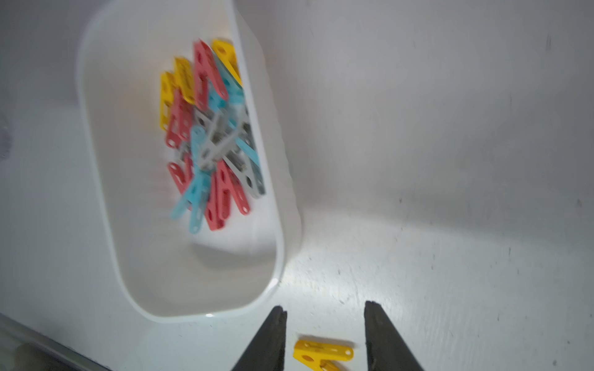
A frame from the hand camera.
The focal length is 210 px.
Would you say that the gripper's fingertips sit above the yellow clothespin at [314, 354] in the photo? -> Yes.
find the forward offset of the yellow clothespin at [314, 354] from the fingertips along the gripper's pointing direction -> Approximately 4.1 cm.
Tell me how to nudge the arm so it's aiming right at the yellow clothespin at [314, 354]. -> Right 0.6 cm / down 11.5 cm.
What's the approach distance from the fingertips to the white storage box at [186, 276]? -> Approximately 8.0 cm.
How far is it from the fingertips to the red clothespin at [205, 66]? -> Approximately 20.6 cm.
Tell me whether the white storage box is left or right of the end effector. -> Left.
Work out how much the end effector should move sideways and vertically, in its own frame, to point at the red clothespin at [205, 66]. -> Left 9.4 cm / up 9.7 cm.
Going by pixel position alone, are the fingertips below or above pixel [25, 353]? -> Above.
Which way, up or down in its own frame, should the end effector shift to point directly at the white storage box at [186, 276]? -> Down.
